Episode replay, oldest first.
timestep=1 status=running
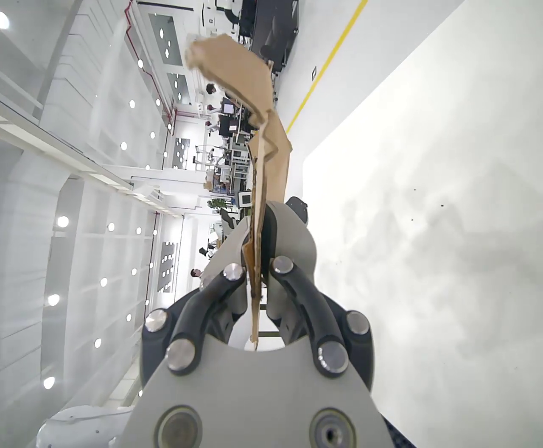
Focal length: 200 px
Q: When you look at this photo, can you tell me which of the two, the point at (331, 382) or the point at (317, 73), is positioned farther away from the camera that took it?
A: the point at (317, 73)
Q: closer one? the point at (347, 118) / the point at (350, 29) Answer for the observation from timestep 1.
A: the point at (347, 118)
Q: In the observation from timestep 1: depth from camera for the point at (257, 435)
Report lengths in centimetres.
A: around 4.2cm
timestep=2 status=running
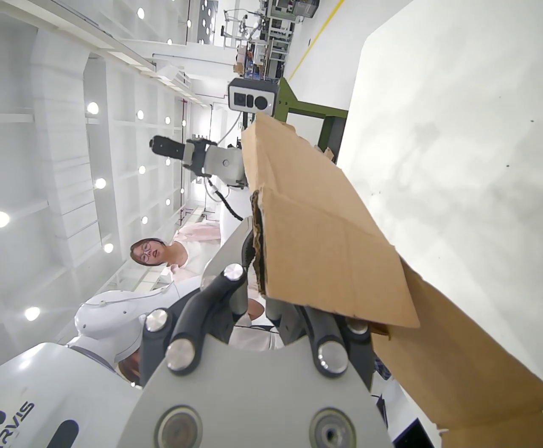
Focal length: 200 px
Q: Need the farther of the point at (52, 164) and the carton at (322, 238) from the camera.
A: the point at (52, 164)
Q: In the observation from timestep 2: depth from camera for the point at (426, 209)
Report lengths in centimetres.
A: around 27.6cm
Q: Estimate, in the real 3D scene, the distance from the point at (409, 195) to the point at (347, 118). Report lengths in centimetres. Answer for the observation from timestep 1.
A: around 26.6cm
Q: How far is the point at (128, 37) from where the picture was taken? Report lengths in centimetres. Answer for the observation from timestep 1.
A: around 453.4cm
